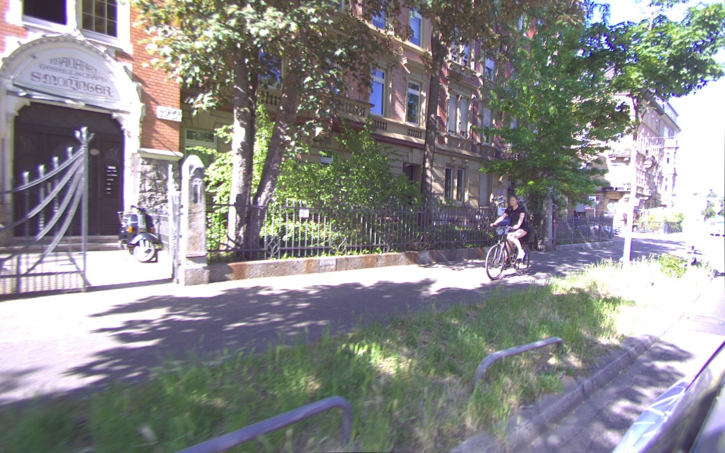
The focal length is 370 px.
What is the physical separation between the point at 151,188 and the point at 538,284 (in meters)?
9.12

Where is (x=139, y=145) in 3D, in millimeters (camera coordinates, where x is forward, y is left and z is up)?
(9439, 5496, 1869)

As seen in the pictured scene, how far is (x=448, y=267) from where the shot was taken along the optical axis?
864 centimetres

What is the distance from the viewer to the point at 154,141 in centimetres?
970

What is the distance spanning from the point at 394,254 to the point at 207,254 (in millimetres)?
4247

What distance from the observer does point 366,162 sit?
10.8 metres

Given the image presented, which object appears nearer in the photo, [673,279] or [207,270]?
[207,270]

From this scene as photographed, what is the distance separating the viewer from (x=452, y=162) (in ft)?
62.9

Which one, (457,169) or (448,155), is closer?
(448,155)

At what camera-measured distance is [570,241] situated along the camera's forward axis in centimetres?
1524

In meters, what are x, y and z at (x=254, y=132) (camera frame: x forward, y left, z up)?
(7.46, 2.06, 1.72)

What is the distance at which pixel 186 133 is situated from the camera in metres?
12.2

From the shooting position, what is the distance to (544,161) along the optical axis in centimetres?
1663

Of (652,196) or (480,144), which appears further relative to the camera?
(652,196)

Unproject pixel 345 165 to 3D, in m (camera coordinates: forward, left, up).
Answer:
(12.00, 0.38, 1.75)

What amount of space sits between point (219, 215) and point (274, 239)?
4.08 feet

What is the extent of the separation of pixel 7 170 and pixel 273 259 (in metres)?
6.40

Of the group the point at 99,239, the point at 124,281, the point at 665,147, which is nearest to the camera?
the point at 124,281

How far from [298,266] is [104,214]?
5.86m

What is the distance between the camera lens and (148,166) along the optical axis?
9577 millimetres

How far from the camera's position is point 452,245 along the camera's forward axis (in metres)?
10.3

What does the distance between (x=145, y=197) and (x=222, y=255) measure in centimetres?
446

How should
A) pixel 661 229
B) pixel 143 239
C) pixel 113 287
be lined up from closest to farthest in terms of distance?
pixel 113 287, pixel 143 239, pixel 661 229
